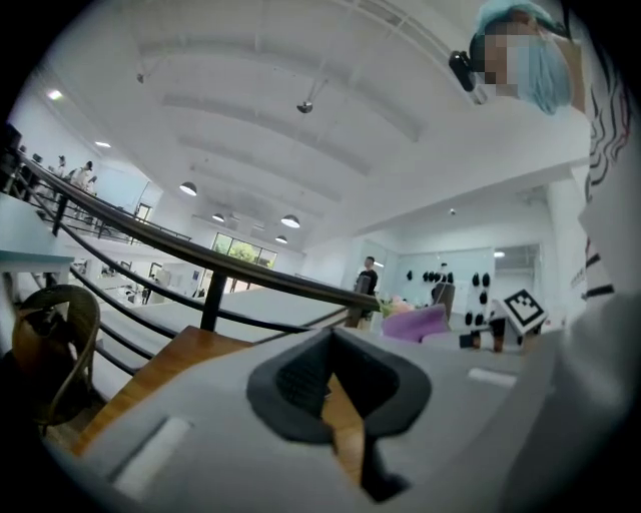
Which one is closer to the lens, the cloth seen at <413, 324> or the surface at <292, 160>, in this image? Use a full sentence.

Out of the cloth seen at <413, 324> and the surface at <292, 160>, closest to the camera is the cloth seen at <413, 324>.

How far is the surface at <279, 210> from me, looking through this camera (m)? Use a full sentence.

From the viewpoint of this photo, the surface at <279, 210> is 6.39 m away.

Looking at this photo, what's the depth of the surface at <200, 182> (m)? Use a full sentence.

From the viewpoint of this photo, the surface at <200, 182> is 4.79 m away.

